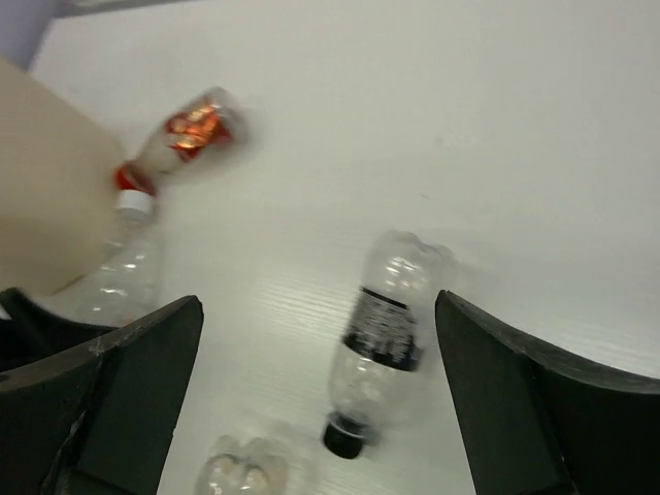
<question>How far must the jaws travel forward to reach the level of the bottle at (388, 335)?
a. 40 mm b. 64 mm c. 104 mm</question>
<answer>a</answer>
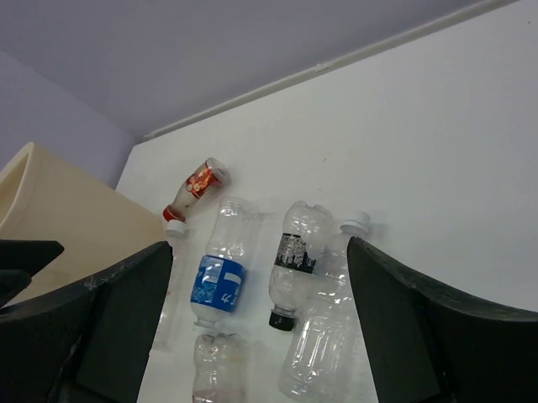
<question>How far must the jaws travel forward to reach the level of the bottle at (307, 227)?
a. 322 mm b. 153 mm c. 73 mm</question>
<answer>b</answer>
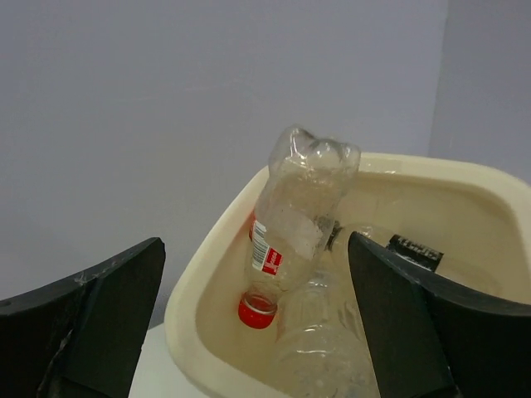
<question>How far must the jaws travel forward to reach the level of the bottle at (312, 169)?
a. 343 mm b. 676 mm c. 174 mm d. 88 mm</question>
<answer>d</answer>
